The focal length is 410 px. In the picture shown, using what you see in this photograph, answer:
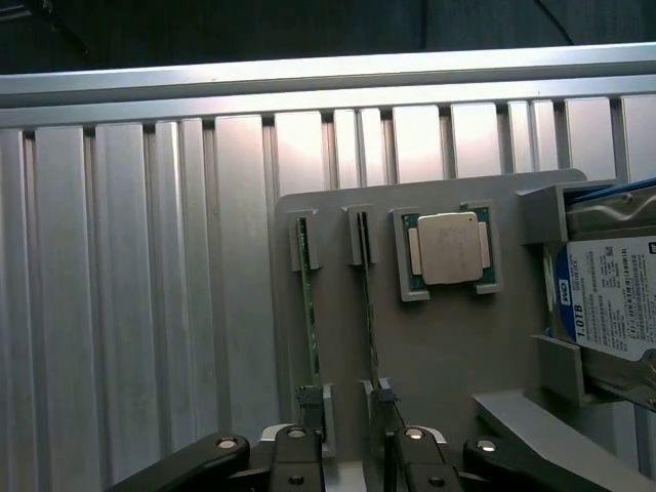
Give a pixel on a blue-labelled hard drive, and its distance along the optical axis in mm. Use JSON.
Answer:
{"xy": [610, 292], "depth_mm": 200}

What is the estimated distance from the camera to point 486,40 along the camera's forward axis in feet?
3.795

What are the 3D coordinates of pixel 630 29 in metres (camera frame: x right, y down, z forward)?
(0.899, -0.656, 1.183)

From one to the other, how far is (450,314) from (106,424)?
23.6 cm

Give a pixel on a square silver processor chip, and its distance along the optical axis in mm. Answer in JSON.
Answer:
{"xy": [451, 249], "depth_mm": 248}

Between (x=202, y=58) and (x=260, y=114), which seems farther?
(x=202, y=58)

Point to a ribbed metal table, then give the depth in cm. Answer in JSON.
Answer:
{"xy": [134, 309], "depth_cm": 26.4}

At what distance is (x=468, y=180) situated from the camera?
0.266 meters

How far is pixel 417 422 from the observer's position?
0.258m

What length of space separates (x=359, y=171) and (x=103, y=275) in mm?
183

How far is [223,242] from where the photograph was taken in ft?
0.876

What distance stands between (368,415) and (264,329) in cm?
8.6

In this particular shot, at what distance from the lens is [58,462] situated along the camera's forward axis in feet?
0.852

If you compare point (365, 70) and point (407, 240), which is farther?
point (365, 70)

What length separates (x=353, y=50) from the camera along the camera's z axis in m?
1.136

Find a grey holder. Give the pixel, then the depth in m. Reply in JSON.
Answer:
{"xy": [431, 350], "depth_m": 0.259}

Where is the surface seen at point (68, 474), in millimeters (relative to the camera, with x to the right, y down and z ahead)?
(-169, 145, 260)

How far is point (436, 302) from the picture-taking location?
260mm

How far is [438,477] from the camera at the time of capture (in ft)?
0.279

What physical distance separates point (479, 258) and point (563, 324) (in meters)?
0.063

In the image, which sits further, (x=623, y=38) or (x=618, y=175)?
(x=623, y=38)
